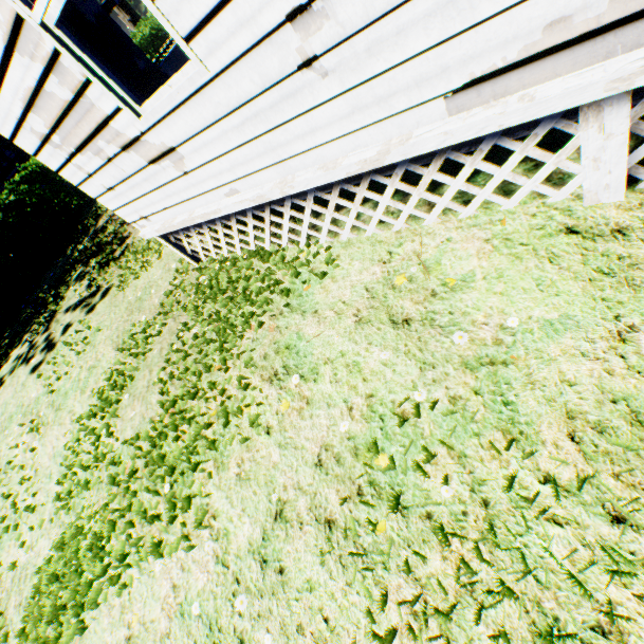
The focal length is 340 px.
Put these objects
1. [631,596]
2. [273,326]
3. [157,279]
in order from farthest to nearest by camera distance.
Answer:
[157,279]
[273,326]
[631,596]

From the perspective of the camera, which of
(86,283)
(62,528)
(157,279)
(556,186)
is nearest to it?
(556,186)

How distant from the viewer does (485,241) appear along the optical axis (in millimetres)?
2559

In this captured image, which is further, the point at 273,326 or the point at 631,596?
the point at 273,326

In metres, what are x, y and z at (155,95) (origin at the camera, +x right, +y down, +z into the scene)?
(-1.28, -1.74, 2.60)

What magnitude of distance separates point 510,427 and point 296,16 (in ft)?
8.20

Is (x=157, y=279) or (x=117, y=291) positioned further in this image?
(x=117, y=291)

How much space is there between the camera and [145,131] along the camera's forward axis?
116 inches

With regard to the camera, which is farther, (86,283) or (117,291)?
(86,283)

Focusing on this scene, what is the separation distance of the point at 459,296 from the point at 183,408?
2857mm

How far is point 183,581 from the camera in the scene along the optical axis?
252 cm

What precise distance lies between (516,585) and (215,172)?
141 inches

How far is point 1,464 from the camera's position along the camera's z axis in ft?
19.0

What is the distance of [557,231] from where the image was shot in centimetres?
227

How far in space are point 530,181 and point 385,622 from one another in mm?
2831

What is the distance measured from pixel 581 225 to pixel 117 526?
4.53 meters

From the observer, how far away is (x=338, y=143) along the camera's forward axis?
2.42 m

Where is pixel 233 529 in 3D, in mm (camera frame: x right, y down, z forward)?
(-671, 1562, 2538)

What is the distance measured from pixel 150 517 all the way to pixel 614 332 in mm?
3604

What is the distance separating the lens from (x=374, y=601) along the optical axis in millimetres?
1908

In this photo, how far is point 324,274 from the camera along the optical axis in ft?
11.3

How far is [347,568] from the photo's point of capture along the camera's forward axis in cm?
205

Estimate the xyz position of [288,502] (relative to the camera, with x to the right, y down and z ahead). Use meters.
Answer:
(-0.25, 1.31, 2.44)
